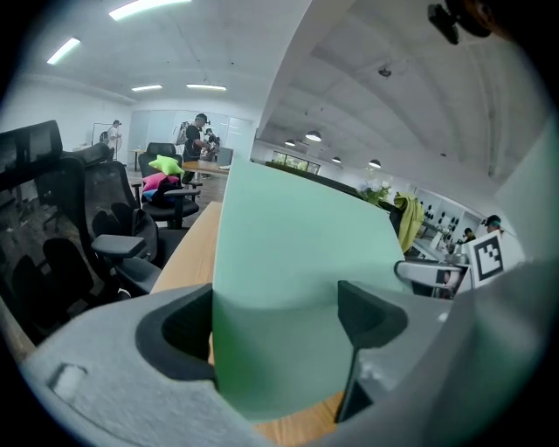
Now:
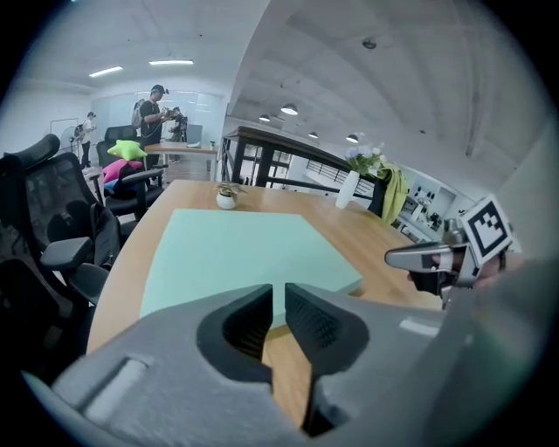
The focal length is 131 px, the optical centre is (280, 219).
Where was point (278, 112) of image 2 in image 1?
[303, 137]
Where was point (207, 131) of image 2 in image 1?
[237, 153]
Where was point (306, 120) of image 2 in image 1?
[329, 146]
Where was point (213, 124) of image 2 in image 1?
[243, 146]
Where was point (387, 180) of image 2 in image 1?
[403, 208]
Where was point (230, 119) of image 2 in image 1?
[258, 142]
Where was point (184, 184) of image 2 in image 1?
[219, 206]
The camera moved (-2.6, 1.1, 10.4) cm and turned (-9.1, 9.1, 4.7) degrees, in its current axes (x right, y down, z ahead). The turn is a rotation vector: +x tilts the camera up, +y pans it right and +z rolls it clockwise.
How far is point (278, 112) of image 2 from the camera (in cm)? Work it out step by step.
Same point in image 1: (303, 137)
Lens distortion: too large to triangulate
Depth: about 574.6 cm
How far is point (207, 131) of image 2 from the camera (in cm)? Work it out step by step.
Same point in image 1: (237, 153)
Lens distortion: too large to triangulate
Depth: about 375.6 cm
